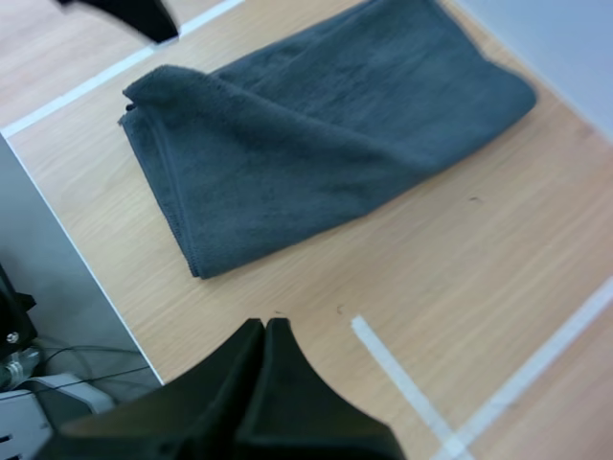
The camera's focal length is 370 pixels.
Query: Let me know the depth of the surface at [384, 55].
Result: It's roughly 40.0 centimetres from the lens.
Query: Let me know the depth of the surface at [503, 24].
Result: It's roughly 39.2 centimetres from the lens.
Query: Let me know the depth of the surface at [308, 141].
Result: It's roughly 34.6 centimetres from the lens.
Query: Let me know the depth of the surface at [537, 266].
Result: It's roughly 34.3 centimetres from the lens.
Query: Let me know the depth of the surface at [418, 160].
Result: It's roughly 36.4 centimetres from the lens.
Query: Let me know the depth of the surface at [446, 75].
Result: It's roughly 40.0 centimetres from the lens.
